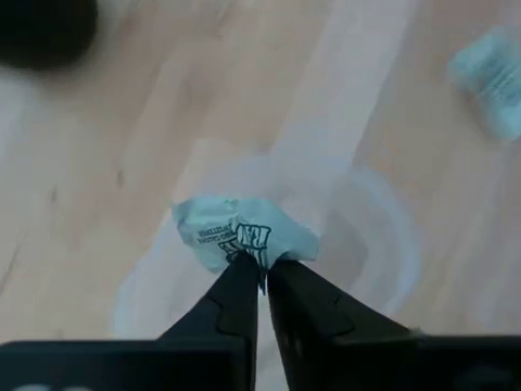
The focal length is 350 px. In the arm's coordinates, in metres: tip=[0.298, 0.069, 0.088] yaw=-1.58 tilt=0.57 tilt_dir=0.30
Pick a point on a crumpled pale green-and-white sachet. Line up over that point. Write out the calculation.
Crumpled pale green-and-white sachet: at (240, 235)
Going straight down, the gripper lands at: (276, 263)
Offset right in the picture ≈ -0.005 m
Offset up in the picture ≈ 0.007 m
Picture right, in the arm's axes = (cos(yaw), sin(yaw)) = (cos(-1.58), sin(-1.58)) = (-0.009, -1.000)
Picture up, in the arm's axes = (-sin(yaw), cos(yaw)) = (1.000, -0.009)
Move = offset right × picture right + offset up × picture up = -0.005 × (-0.009, -1.000) + 0.007 × (1.000, -0.009) = (0.007, 0.005) m
New position = tip + move = (0.298, 0.069) + (0.007, 0.005) = (0.305, 0.074) m
Length of the move = √(0.007² + 0.005²) = 0.009 m
Lined up before the move (within 0.02 m)? 0.009 < 0.02, so yes
